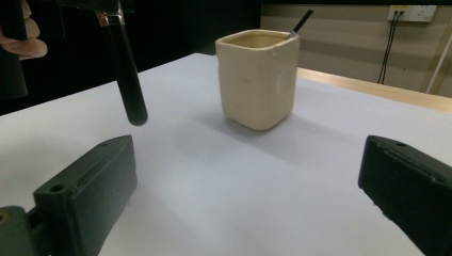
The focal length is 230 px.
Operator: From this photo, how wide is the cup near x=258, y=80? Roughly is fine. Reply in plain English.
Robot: 10 cm or so.
